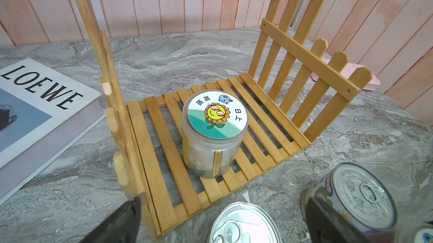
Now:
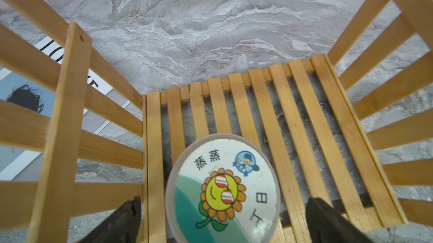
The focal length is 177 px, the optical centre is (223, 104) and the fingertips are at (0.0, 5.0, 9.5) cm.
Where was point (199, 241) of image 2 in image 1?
[211, 133]
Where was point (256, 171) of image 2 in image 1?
[231, 101]
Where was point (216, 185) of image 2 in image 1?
[212, 109]
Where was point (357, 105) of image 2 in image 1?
[270, 93]
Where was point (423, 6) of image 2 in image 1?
[279, 35]
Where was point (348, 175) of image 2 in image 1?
[279, 131]
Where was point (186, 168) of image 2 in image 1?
[192, 106]
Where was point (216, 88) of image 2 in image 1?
[184, 95]
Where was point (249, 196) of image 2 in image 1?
[232, 111]
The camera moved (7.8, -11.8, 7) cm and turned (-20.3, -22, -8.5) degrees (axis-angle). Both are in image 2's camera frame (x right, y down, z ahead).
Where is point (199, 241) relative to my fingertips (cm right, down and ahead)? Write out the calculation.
Same point in image 1: (211, 133)
Lens distortion: small
With the camera's turn undone = (211, 133) rotated by (20.3, 22, 8.5) degrees = (282, 72)
Shift in y = 72 - 241 = -169 px
Pixels from centre = 72 - 104 = -32 px
Depth = (focal length · move down - pixels from centre · move ahead) / shift = (177 · (-11.8) - (-32) · 7) / (-169) = (-2088.6 - (-224)) / (-169) = -1864.6 / (-169) = 11.0 cm
Right of the camera ≈ -1.5 cm
Down from the camera ≈ 7.9 cm
Offset = (right, down, depth) - fingertips = (-1.5, 7.9, 11.0) - (0.0, 5.0, 9.5) = (-1.5, 2.9, 1.5) cm
Between the fingers? no
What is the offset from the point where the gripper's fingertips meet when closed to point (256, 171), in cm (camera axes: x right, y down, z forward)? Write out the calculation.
Same point in image 1: (231, 101)
Lens distortion: small
With the camera's turn undone = (231, 101) rotated by (20.3, 22, 8.5) degrees = (314, 38)
Shift in y = 38 - 171 = -133 px
Pixels from centre = 38 - 104 = -66 px
Depth = (focal length · move down - pixels from centre · move ahead) / shift = (177 · (-11.8) - (-66) · 7) / (-133) = (-2088.6 - (-462)) / (-133) = -1626.6 / (-133) = 12.2 cm
Right of the camera ≈ 2.3 cm
Down from the camera ≈ 4.3 cm
Offset = (right, down, depth) - fingertips = (2.3, 4.3, 12.2) - (0.0, 5.0, 9.5) = (2.3, -0.7, 2.7) cm
Between the fingers? no
